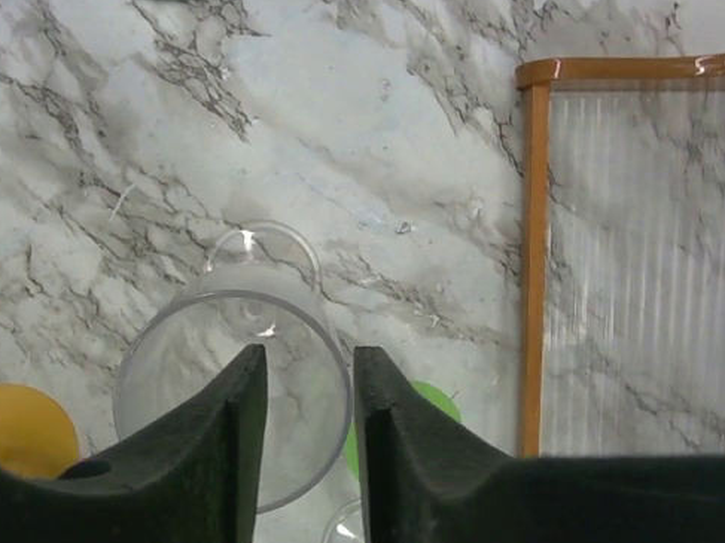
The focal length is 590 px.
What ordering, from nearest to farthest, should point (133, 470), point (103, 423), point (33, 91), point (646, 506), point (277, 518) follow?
1. point (646, 506)
2. point (133, 470)
3. point (33, 91)
4. point (103, 423)
5. point (277, 518)

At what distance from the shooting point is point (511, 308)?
1.179 ft

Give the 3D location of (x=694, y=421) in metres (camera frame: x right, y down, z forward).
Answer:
(0.217, 0.098, 0.387)

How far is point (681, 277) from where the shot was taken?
0.373 meters

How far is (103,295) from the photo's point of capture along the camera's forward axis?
324 millimetres

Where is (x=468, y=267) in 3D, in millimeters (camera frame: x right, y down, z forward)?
(63, -3, 353)

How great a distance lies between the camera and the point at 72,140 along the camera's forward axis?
1.024 feet

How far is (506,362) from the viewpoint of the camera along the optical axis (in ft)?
1.193

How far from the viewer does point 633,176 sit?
0.360 m

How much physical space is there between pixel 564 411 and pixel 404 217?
0.161 m

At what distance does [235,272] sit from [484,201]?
5.94 inches

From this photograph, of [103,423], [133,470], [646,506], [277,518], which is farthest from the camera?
[277,518]

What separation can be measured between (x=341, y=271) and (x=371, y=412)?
0.244m

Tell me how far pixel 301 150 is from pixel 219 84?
57 mm

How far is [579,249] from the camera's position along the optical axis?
361 mm

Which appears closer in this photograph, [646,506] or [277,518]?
[646,506]

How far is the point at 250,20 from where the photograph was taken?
0.318 m

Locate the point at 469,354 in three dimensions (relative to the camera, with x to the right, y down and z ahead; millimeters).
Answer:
(65, 51, 360)

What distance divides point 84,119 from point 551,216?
0.892 ft

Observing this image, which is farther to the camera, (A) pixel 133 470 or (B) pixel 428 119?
(B) pixel 428 119

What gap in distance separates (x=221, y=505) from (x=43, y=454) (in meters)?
0.299

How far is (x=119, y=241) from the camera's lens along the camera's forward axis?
32.2 centimetres
